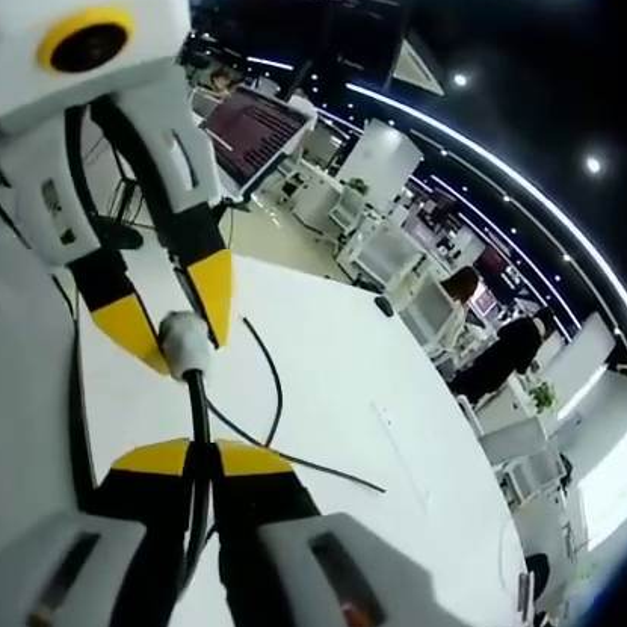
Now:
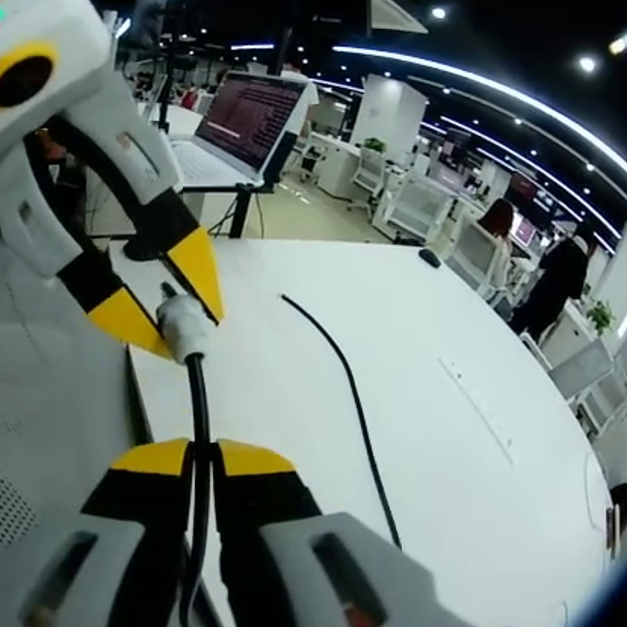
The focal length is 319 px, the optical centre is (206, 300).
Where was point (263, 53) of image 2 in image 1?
[277, 72]
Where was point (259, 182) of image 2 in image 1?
[238, 198]
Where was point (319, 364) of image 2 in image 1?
[257, 386]
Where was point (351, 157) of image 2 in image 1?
[332, 192]
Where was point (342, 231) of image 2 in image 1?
[304, 261]
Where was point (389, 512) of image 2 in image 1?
hidden
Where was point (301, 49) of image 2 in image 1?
[315, 77]
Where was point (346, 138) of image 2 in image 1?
[333, 172]
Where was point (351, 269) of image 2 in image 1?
[306, 301]
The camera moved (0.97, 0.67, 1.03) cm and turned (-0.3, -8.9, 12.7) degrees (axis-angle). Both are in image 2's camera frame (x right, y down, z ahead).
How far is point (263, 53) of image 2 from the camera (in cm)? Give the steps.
Match in image 1: (277, 72)
Lens distortion: too large to triangulate
Depth ≈ 452.2 cm
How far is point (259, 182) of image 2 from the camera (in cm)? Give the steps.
Match in image 1: (238, 198)
Lens distortion: too large to triangulate
Depth ≈ 61.9 cm
